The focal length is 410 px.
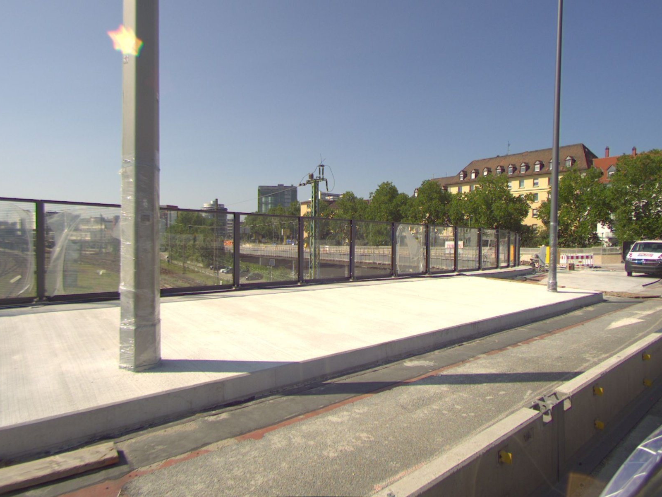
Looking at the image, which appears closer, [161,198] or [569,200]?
[161,198]

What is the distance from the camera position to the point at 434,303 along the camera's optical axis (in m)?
8.78

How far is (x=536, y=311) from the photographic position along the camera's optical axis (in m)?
8.94

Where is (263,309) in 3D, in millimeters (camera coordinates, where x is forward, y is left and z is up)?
(7482, 1236, -1064)

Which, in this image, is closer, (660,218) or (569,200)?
(660,218)

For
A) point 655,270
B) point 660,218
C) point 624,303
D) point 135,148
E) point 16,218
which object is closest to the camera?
point 135,148

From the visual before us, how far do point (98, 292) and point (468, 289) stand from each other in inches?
3161

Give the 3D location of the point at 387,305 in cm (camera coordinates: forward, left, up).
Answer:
(835, -115, -111)

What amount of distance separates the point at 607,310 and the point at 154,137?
34.7ft

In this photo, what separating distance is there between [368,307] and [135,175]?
5.03 m

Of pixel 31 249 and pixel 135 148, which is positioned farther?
pixel 31 249

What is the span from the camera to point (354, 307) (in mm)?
7915

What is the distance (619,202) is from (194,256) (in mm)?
71869

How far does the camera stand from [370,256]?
6012cm

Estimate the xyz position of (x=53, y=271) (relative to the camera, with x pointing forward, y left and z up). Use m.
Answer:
(7.51, 5.16, -0.42)

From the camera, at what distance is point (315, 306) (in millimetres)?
7995

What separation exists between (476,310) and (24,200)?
8693 millimetres

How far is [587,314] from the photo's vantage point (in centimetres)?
958

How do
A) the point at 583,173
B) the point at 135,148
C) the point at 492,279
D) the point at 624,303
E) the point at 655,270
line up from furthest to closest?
1. the point at 583,173
2. the point at 655,270
3. the point at 492,279
4. the point at 624,303
5. the point at 135,148

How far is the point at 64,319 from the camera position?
613 cm

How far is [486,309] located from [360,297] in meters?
2.59

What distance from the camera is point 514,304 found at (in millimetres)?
9124

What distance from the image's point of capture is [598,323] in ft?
26.3
